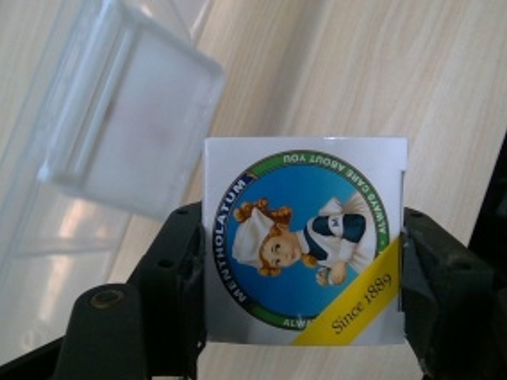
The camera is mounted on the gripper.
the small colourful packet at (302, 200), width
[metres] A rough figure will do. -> 0.04 m
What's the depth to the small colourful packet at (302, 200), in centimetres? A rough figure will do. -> 9 cm
